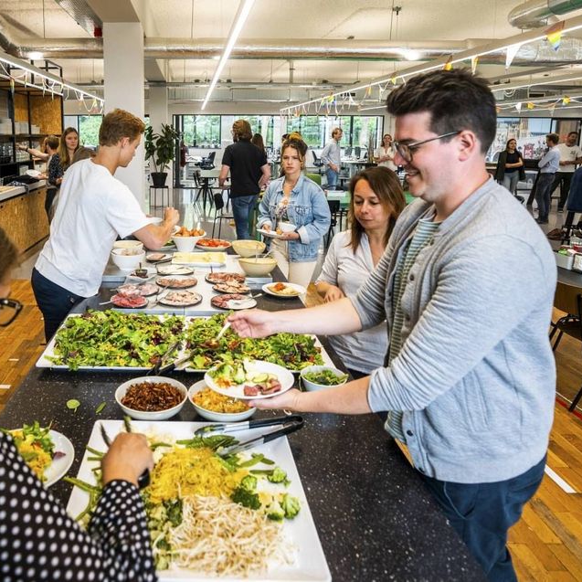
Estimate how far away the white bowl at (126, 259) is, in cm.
349.6
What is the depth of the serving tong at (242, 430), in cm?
160.3
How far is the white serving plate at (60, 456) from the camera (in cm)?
145.0
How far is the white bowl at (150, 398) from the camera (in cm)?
176.6
